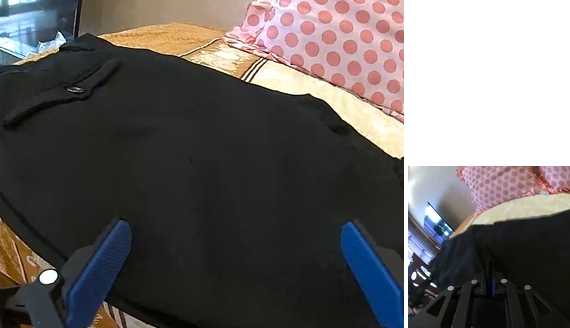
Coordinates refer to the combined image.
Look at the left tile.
(1) Estimate how far from the lens the point at (181, 228) is. Tell me briefly.
Solution: Estimated at 11.7 cm.
(2) I need to know: is the point at (391, 114) nearer the camera than the yellow bed seen at (387, 133) is? (Y/N)
Solution: N
(3) Could you estimate how far the point at (313, 267) is from the camera? Tell me briefly.
Solution: Around 11.3 cm.
(4) Estimate how far from the lens the point at (274, 162) is. Tell me briefly.
Solution: It's about 16.6 cm away.
(5) What's the additional depth of the point at (145, 24) compared with the point at (289, 67)? Tell me briefly.
Solution: 22.2 cm behind.
(6) Give me the range from the camera to the point at (126, 43). Tell me briefly.
Solution: Somewhere near 35.1 cm.
